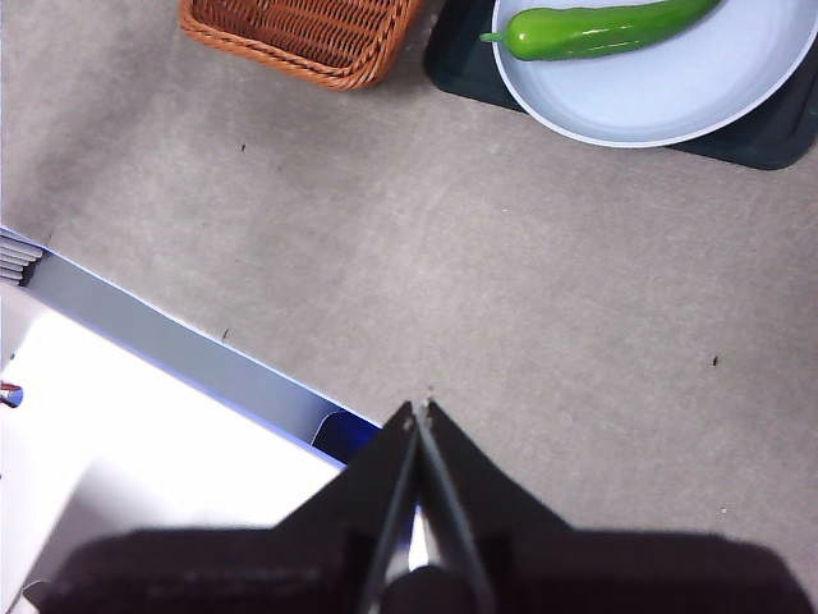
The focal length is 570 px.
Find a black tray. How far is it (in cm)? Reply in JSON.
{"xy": [768, 140], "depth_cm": 35.6}
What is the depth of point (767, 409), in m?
0.33
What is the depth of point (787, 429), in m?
0.33
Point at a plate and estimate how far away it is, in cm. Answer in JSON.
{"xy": [669, 92], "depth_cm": 37.7}
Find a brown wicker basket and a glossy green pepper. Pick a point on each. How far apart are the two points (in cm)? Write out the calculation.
Brown wicker basket: at (334, 44), depth ≈ 46.5 cm
Glossy green pepper: at (538, 32), depth ≈ 37.4 cm
Difference across the image ≈ 14.9 cm
Depth difference = 46.5 - 37.4 = 9.1 cm
Straight-line distance = √(difference across the image² + depth difference²) = √(14.9² + 9.1²) = 17.5 cm
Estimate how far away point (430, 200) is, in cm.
42.3
